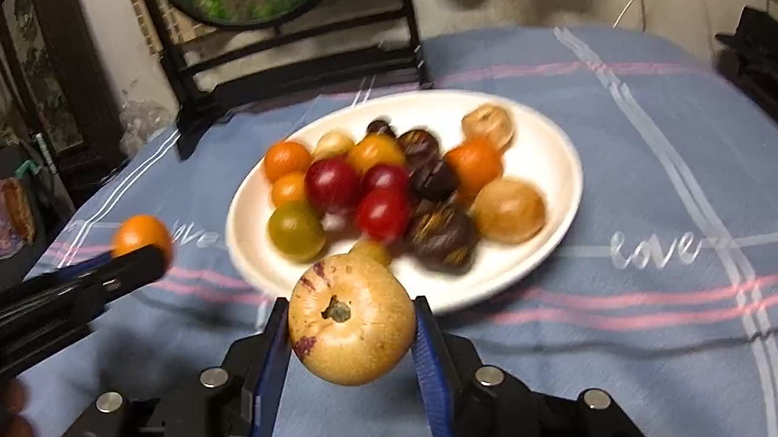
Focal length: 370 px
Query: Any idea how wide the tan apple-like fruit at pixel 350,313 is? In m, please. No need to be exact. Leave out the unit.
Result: 0.04
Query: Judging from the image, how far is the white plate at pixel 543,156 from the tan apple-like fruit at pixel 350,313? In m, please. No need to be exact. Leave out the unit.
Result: 0.21
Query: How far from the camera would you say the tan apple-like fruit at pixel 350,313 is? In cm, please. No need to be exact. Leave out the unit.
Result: 11
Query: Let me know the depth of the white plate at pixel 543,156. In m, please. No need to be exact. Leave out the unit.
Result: 0.25
